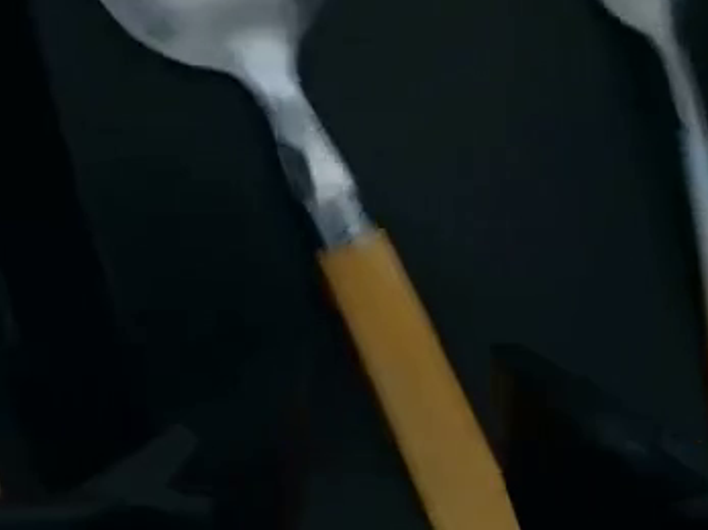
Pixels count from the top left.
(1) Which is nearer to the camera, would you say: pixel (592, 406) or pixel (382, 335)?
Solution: Pixel (592, 406).
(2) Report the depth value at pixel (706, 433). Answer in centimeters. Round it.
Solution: About 15 cm.
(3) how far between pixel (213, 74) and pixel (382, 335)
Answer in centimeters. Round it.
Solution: About 6 cm.
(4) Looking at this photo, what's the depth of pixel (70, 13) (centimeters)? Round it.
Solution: About 12 cm.
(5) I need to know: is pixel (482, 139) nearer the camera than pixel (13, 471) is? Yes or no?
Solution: No.
